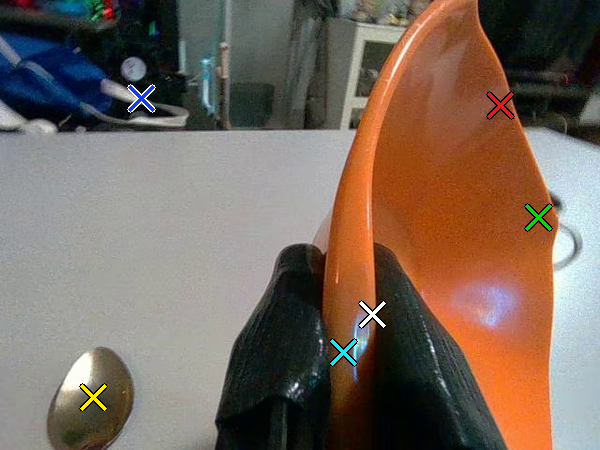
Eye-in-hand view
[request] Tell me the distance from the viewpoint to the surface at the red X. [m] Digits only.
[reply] 0.163
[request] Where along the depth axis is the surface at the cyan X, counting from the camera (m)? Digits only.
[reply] 0.061
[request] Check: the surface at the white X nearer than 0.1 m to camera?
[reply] Yes
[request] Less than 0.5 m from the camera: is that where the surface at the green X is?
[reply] Yes
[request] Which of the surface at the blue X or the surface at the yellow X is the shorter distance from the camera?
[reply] surface at the yellow X
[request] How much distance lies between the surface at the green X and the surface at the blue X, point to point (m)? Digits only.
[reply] 0.736
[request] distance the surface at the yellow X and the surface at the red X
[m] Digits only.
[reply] 0.265
